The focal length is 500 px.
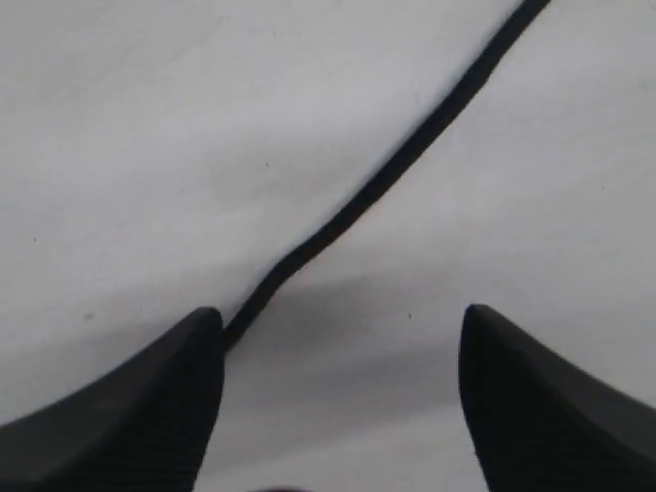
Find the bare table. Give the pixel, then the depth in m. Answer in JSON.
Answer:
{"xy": [154, 154], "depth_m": 0.173}

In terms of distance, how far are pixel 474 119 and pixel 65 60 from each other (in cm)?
14.1

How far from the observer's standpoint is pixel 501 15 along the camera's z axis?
0.592ft

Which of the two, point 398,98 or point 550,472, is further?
point 398,98

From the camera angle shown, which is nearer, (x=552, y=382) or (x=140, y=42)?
(x=552, y=382)

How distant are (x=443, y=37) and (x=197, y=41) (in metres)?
0.085

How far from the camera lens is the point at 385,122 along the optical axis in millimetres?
179

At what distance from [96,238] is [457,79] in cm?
13.7

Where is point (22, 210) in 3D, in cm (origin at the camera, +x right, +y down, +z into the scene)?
(-10.2, -0.5, 17.1)

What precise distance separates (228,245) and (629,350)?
15.5 centimetres

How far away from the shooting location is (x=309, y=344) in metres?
0.182

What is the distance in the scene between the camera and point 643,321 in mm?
192

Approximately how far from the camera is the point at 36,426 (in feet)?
0.213

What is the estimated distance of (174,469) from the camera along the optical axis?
88 mm

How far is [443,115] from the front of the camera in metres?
0.180

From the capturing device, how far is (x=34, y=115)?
16.9 cm

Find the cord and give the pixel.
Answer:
(391, 175)

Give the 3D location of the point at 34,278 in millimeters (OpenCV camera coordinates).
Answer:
(-99, 18, 172)

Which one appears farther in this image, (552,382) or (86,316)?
(86,316)
